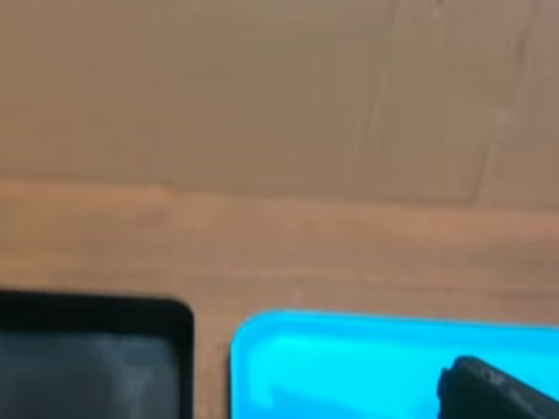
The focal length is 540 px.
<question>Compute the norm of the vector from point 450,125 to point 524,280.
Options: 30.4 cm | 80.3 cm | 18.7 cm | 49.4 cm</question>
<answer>18.7 cm</answer>
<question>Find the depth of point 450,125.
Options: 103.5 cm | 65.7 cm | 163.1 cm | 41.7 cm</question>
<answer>65.7 cm</answer>
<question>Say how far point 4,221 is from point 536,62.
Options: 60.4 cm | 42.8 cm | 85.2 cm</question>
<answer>60.4 cm</answer>
